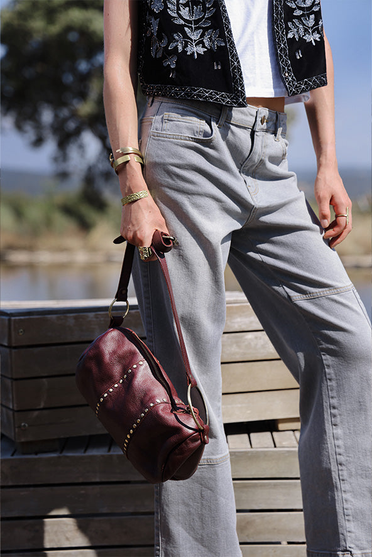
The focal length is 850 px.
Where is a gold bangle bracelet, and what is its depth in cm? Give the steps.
Pixel: (122, 161)
Edge pixels: (110, 163), (141, 158)
Size in the image = √((141 − 110)² + (163 − 158)²) = 31 px
True size ≈ 6.6 cm
Depth = focal length × true size / size in the image = 850 × 6.6 / 31 = 181.0 cm
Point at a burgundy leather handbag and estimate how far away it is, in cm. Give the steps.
Pixel: (144, 391)
Edge pixels: (127, 246), (164, 480)
Size in the image = √((164 − 127)² + (480 − 246)²) = 237 px
True size ≈ 48.0 cm
Depth = focal length × true size / size in the image = 850 × 48.0 / 237 = 172.2 cm
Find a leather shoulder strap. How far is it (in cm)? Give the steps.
Pixel: (124, 283)
Edge pixels: (120, 237), (191, 386)
Size in the image = √((191 − 120)² + (386 − 237)²) = 165 px
True size ≈ 34.0 cm
Depth = focal length × true size / size in the image = 850 × 34.0 / 165 = 175.2 cm
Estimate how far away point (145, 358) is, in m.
1.764
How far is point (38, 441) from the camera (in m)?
2.423
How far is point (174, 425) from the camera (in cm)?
167.0
